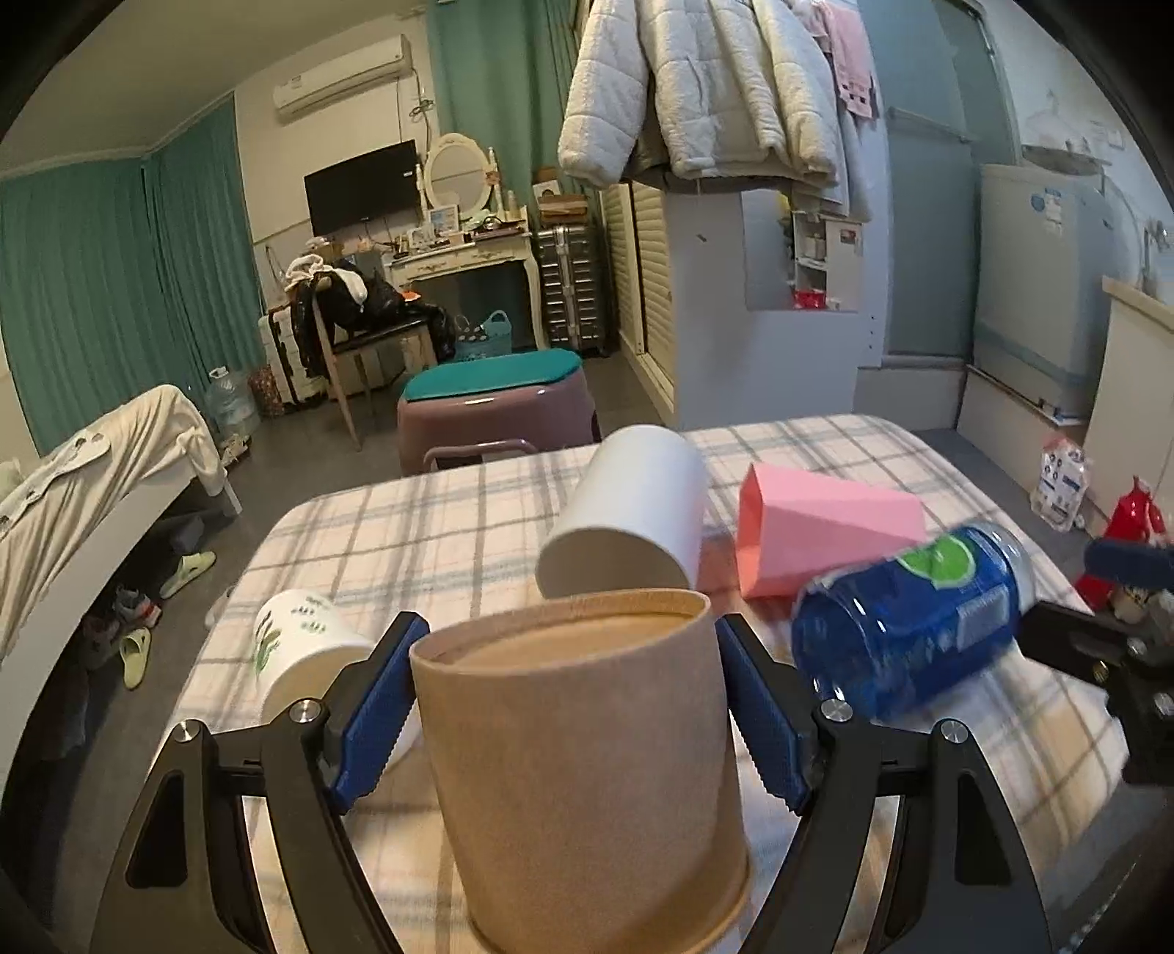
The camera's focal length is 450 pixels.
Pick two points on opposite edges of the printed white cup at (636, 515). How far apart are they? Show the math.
Physical size ≈ 6.4 cm
Edges: (564, 507), (702, 523)
Size in the image = √((702 − 564)² + (523 − 507)²) = 139 px
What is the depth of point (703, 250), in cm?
97.1
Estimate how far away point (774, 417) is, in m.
1.242
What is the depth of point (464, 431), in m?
0.675
